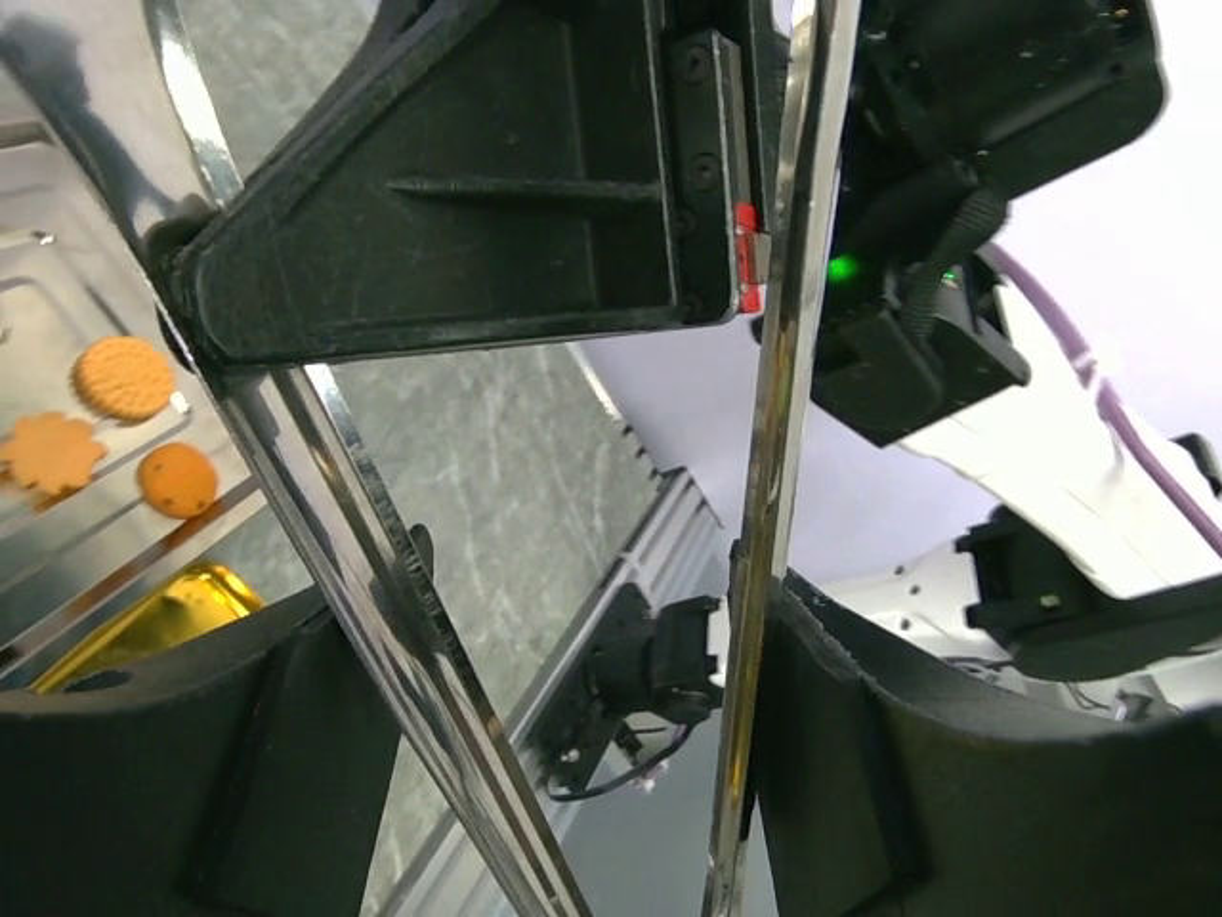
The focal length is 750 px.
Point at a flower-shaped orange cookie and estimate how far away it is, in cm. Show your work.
Position in the image: (52, 453)
Edge pixels: (38, 490), (64, 416)
Size in the image = √((64 - 38)² + (490 - 416)²) = 78 px
True size ≈ 4.0 cm
Depth = focal length · true size / size in the image = 750 · 4.0 / 78 = 38.5 cm
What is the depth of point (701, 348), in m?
0.778
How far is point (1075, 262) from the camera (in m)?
0.615
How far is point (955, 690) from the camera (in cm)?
7.7
